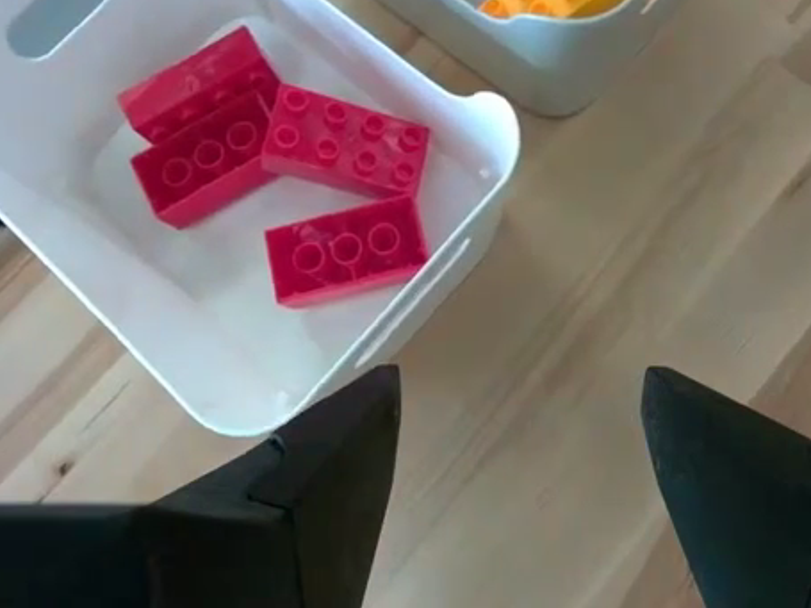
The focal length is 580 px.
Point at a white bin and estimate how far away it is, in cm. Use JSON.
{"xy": [16, 115], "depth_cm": 24.8}
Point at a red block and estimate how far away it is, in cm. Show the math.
Position in the image: (350, 252)
Endpoints: (271, 271), (421, 233)
Size in pixels = √((421 − 271)² + (271 − 233)²) = 155 px
True size ≈ 6.6 cm
Depth = focal length × true size / size in pixels = 580 × 6.6 / 155 = 24.7 cm
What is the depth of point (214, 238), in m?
0.266
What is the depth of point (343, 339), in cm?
25.2
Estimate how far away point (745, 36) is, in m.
0.270
